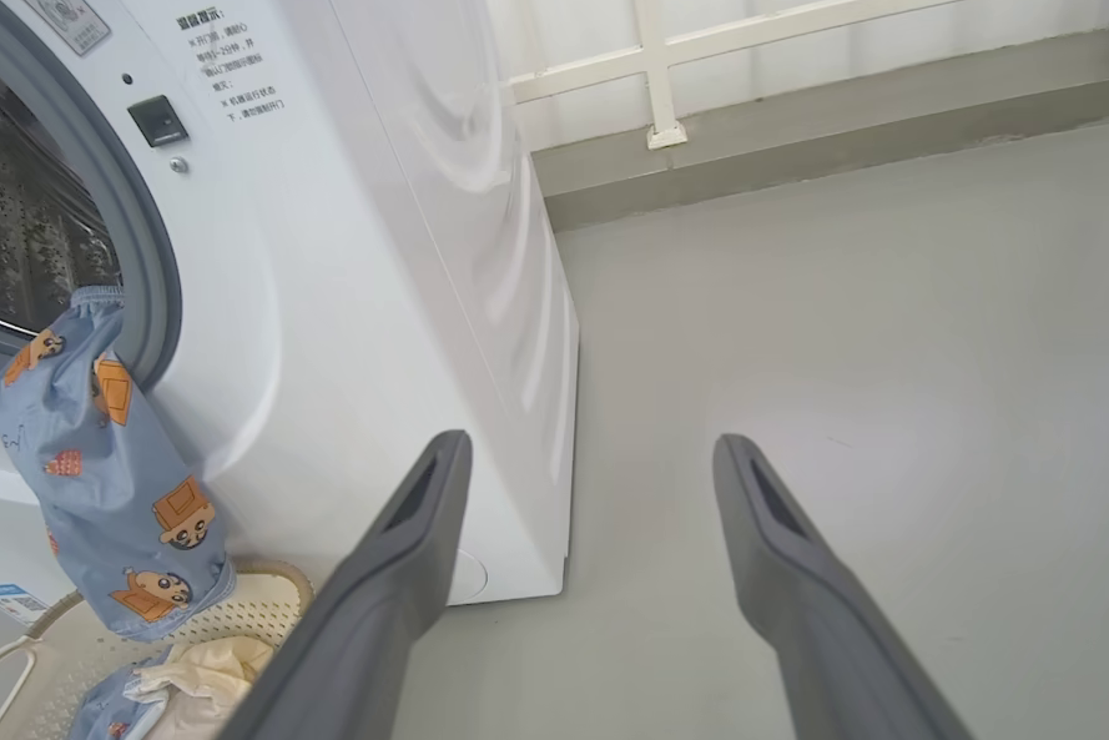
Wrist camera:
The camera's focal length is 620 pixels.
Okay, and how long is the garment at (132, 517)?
23.3 cm

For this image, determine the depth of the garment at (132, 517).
39.4 cm

